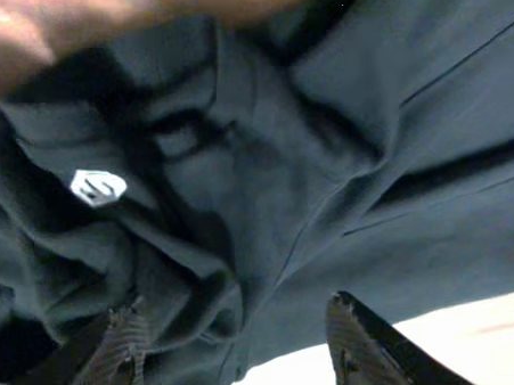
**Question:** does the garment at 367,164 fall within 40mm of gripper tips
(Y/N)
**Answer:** N

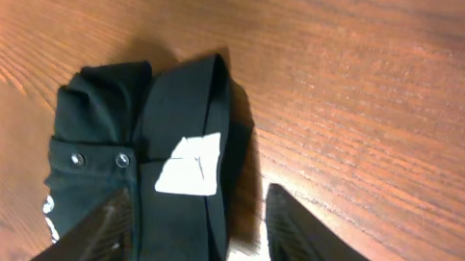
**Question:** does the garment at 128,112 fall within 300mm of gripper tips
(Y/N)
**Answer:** Y

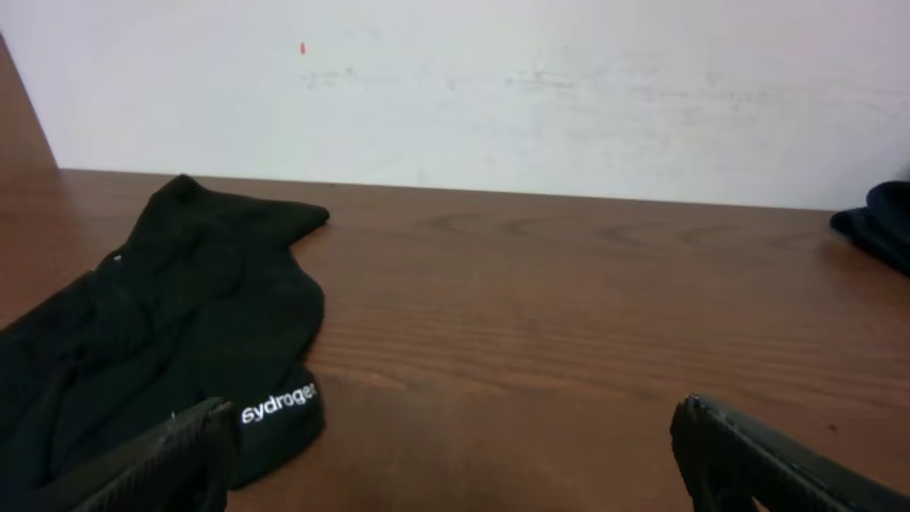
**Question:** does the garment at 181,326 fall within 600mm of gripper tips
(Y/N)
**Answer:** Y

